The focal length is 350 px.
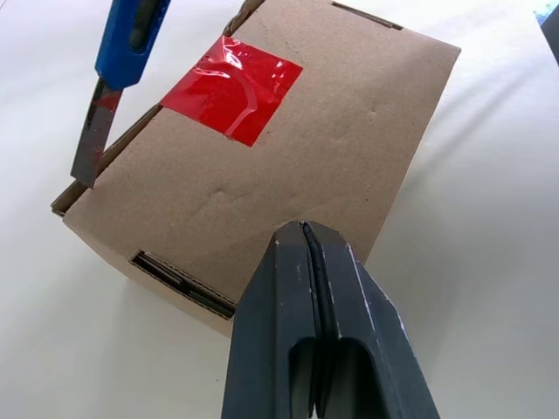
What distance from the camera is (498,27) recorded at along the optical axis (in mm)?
236

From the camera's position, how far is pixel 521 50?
225 millimetres

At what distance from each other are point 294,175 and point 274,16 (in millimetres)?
79

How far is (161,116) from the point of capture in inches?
4.63

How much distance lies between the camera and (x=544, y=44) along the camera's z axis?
0.23 meters

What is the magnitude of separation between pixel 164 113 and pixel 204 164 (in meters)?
0.03

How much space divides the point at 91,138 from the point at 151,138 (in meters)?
0.02

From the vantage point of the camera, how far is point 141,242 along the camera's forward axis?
99 mm

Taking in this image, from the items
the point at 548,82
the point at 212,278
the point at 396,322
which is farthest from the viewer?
the point at 548,82

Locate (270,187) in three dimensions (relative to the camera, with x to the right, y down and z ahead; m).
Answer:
(-0.003, -0.007, 0.109)

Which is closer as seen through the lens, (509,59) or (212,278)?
(212,278)

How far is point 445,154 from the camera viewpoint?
0.19 m

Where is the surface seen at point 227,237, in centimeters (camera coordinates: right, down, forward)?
(-1.5, 0.8, 10.0)

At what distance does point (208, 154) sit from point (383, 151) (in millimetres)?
58

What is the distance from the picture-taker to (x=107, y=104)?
91mm

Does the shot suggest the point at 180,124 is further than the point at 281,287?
Yes

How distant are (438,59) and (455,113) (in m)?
0.07

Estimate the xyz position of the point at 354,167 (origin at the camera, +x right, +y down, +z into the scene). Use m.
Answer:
(0.024, -0.014, 0.113)

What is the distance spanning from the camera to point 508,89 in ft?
0.69

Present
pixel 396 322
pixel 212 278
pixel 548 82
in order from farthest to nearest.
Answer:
1. pixel 548 82
2. pixel 212 278
3. pixel 396 322

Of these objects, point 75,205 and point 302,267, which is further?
point 75,205

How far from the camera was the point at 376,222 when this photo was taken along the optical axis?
10.5 centimetres
